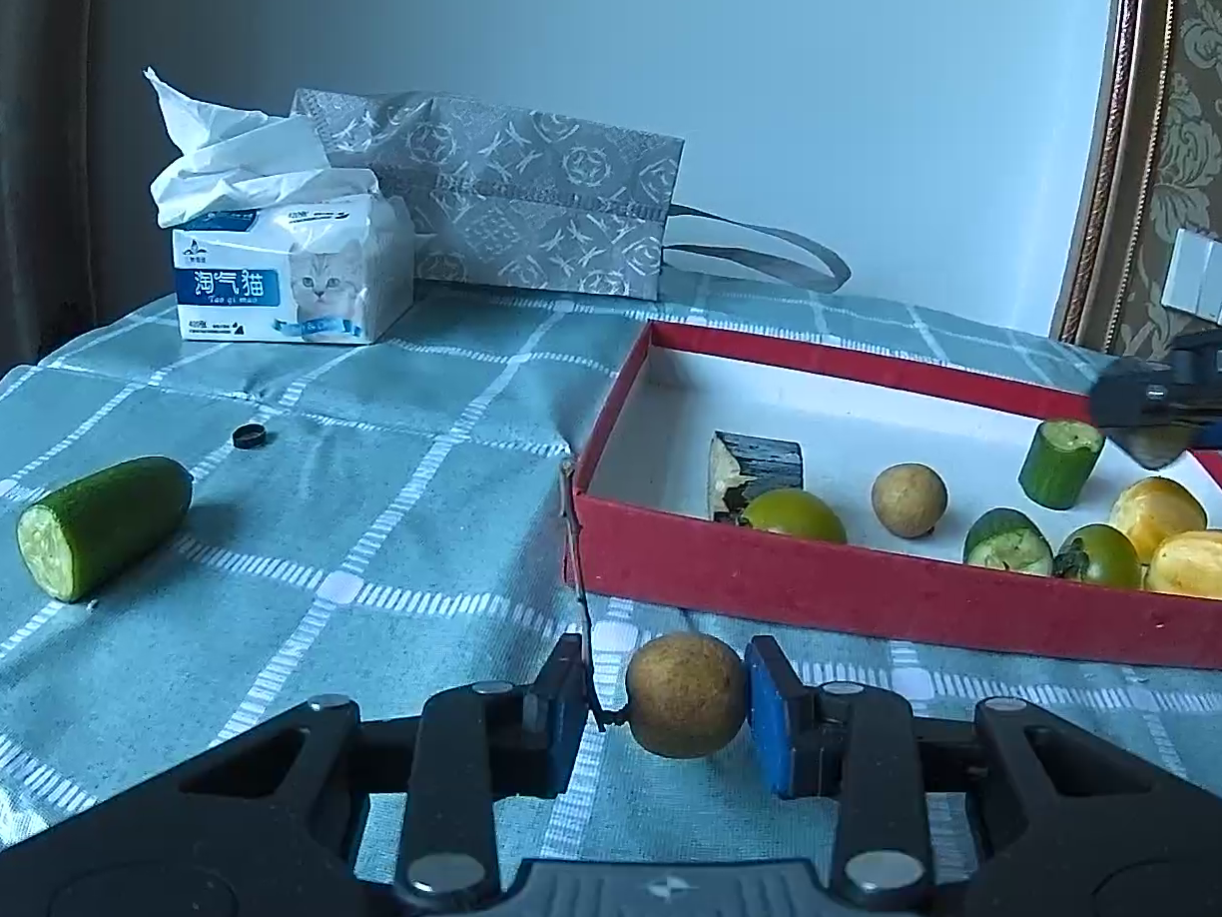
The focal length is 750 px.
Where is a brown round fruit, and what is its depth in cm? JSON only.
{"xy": [683, 680], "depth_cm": 13.3}
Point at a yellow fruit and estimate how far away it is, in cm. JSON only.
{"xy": [1154, 508], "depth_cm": 27.3}
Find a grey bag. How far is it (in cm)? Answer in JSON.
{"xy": [516, 198], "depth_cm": 48.2}
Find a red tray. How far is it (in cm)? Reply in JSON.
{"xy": [861, 415], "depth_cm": 37.4}
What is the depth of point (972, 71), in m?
0.66
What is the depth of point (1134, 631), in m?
0.21
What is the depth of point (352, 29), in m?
0.68
